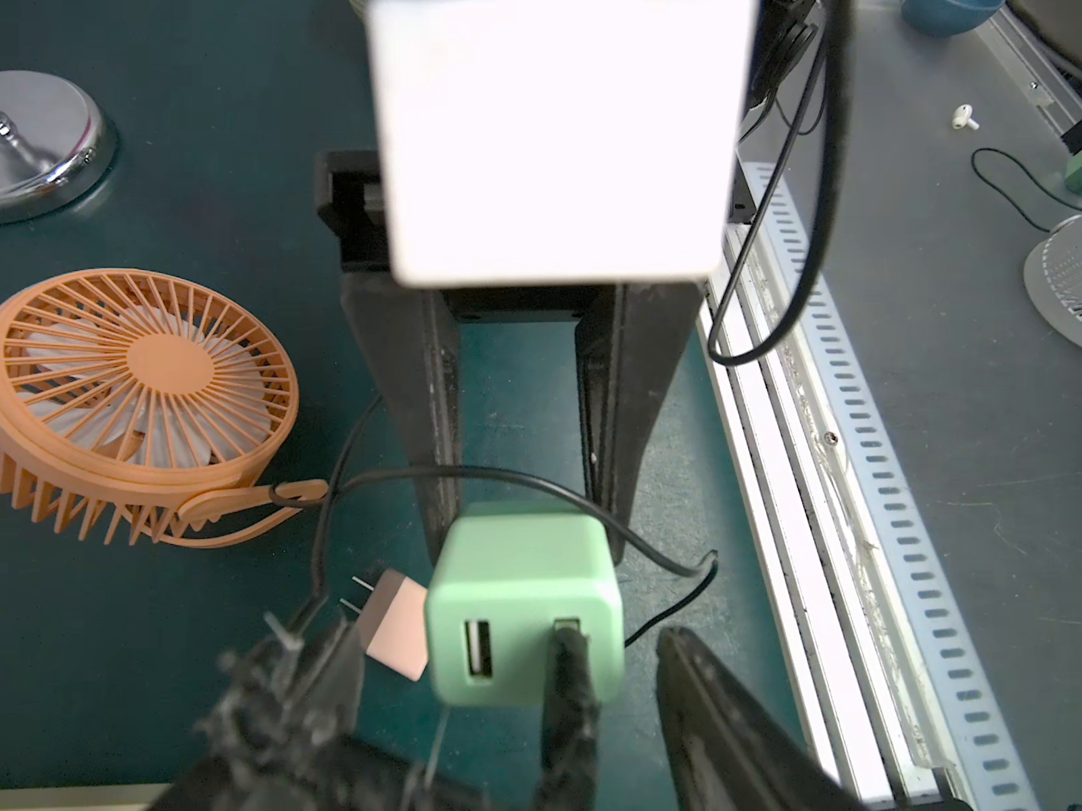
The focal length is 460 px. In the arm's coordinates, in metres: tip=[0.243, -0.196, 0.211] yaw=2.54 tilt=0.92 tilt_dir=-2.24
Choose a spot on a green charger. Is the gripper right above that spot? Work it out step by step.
Green charger: pixel (525, 603)
Spot straight below the gripper: (510, 651)
Offset right in the picture ≈ 0.002 m
Offset up in the picture ≈ 0.008 m
Picture right, in the arm's axes = (cos(yaw), sin(yaw)) = (cos(2.54), sin(2.54)) = (-0.824, 0.566)
Picture up, in the arm's axes = (-sin(yaw), cos(yaw)) = (-0.566, -0.824)
Move = offset right × picture right + offset up × picture up = 0.002 × (-0.824, 0.566) + 0.008 × (-0.566, -0.824) = (-0.006, -0.005) m
New position = tip + move = (0.243, -0.196) + (-0.006, -0.005) = (0.237, -0.201) m
Distance to move = √((-0.006)² + (-0.005)²) = 0.008 m
Lined up (within 0.02 m)? 0.008 < 0.02, so yes
